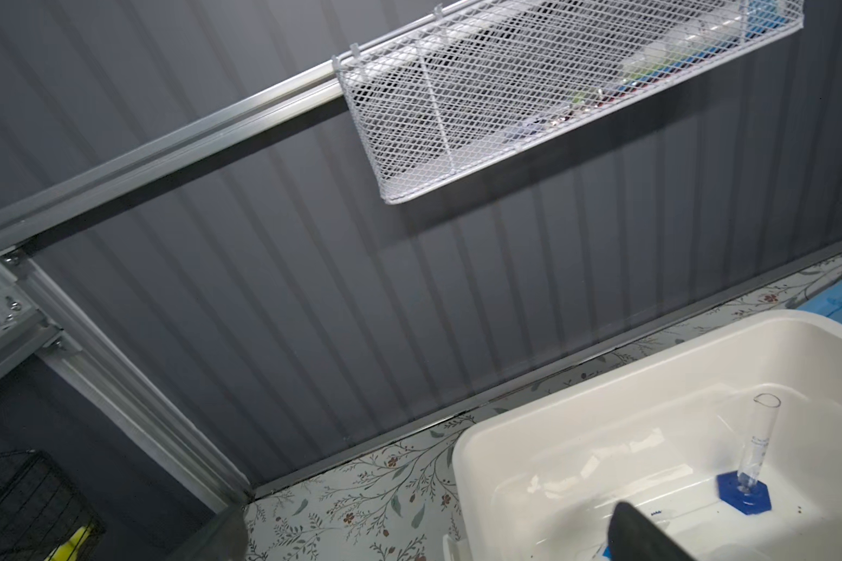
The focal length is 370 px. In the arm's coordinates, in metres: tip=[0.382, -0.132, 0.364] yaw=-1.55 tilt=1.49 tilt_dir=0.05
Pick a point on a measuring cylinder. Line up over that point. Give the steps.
Measuring cylinder: at (756, 447)
Spot straight below the gripper: below the picture
Offset right in the picture ~ 0.222 m
Offset up in the picture ~ 0.163 m
Picture right, in the arm's axes = (cos(yaw), sin(yaw)) = (cos(-1.55), sin(-1.55)) = (0.021, -1.000)
Picture up, in the arm's axes = (-sin(yaw), cos(yaw)) = (1.000, 0.021)
Move = offset right * picture right + offset up * picture up = 0.222 * (0.021, -1.000) + 0.163 * (1.000, 0.021) = (0.168, -0.219) m
Target = tip + move = (0.382, -0.132) + (0.168, -0.219) = (0.550, -0.351) m
Length of the move = sqrt(0.168**2 + (-0.219)**2) = 0.276 m
Lined up before moving (within 0.02 m)? 0.276 >= 0.02, so no
